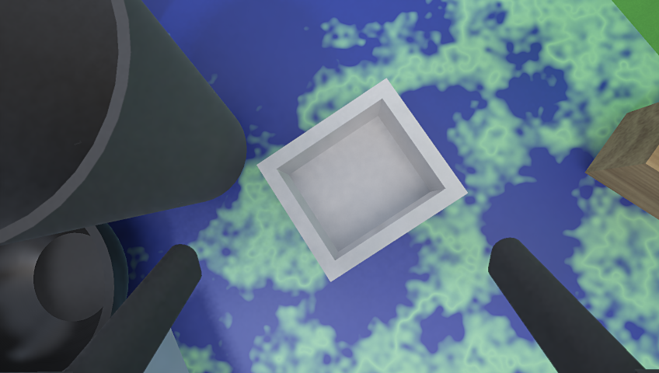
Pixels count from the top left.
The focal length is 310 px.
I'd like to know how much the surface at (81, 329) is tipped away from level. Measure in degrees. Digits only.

38

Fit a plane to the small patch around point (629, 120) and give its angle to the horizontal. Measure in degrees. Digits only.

90

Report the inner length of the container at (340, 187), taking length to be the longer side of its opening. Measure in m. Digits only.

0.06

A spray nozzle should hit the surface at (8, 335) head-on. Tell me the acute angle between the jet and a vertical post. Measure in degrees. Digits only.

50

